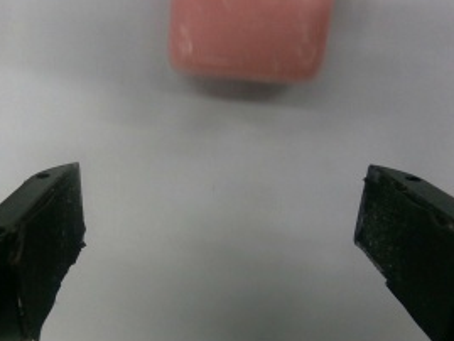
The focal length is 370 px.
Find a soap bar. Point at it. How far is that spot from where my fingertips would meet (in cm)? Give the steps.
Where the fingertips would meet: at (212, 191), depth: about 11.2 cm
Soap bar: at (250, 12), depth: about 11.6 cm
Ahead = object depth - fingertip depth = 11.6 - 11.2 = 0.4 cm
Right of the fingertips: about 1.3 cm
Down from the fingertips: about -5.7 cm
Distance = sqrt(ahead^2 + right^2 + down^2) = sqrt(0.4^2 + 1.3^2 + (-5.7)^2) = 5.9 cm
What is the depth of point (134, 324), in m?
0.187
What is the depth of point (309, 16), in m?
0.116
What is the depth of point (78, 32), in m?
0.151
